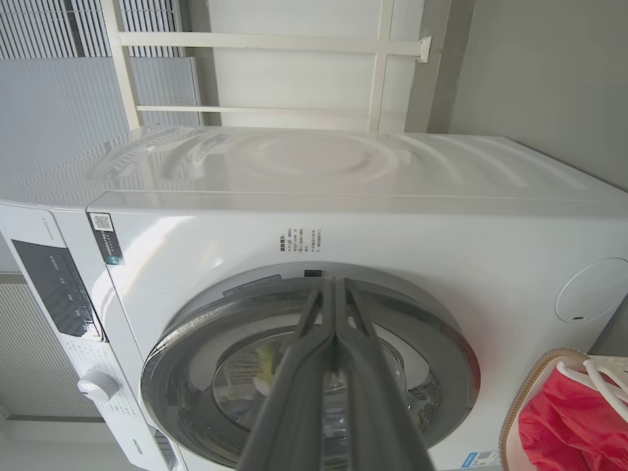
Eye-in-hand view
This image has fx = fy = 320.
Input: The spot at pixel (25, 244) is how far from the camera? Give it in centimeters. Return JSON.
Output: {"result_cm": 36.9}
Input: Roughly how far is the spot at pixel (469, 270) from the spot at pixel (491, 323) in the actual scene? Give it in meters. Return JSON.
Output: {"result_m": 0.100}
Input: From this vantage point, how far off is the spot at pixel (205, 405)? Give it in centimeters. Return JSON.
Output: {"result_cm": 46.0}
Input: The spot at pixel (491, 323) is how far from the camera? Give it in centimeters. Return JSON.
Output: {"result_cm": 40.2}
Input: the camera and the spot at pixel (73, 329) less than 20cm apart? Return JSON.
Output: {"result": false}
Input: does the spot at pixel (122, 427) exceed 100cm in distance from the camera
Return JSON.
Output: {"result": false}
